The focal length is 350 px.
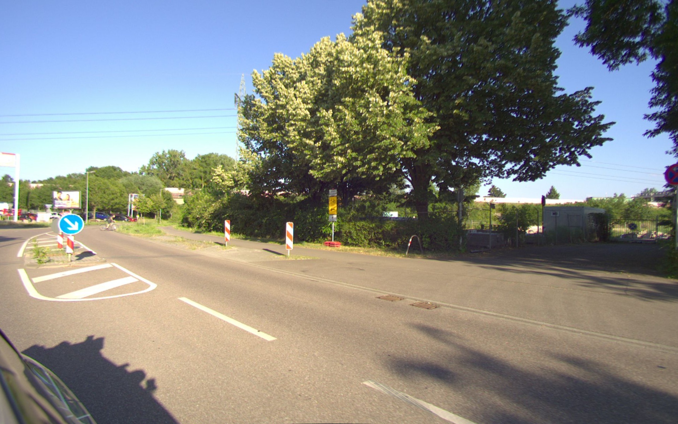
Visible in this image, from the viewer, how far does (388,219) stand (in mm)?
16971

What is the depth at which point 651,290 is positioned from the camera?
743 centimetres

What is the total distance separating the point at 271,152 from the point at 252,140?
1.85 meters

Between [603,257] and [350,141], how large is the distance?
11.0m

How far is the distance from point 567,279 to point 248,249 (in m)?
12.3

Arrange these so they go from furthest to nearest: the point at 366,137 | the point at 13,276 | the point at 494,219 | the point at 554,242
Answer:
the point at 554,242, the point at 494,219, the point at 366,137, the point at 13,276

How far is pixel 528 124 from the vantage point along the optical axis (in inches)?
600

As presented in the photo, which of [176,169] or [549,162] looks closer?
[549,162]

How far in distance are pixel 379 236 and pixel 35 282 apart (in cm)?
1259

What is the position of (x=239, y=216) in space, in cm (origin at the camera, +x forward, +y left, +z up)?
(2571, 688, -43)

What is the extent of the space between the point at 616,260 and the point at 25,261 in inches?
752

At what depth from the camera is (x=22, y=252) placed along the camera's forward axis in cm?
1326

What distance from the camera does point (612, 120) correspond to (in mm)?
13624

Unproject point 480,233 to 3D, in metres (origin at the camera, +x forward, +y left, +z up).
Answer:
(18.92, -7.87, -1.16)

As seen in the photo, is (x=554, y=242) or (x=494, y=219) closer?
(x=494, y=219)

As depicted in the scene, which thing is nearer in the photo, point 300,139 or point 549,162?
point 300,139

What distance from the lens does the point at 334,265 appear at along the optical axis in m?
11.2

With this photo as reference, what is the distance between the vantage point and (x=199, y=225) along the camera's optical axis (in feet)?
116

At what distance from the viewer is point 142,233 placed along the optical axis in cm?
2836

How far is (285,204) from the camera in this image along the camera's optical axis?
24155mm

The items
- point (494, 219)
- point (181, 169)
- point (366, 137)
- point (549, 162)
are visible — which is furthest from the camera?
point (181, 169)

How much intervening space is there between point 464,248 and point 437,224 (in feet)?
4.85

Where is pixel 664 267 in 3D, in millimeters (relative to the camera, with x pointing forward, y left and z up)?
(10071, -9463, -1573)
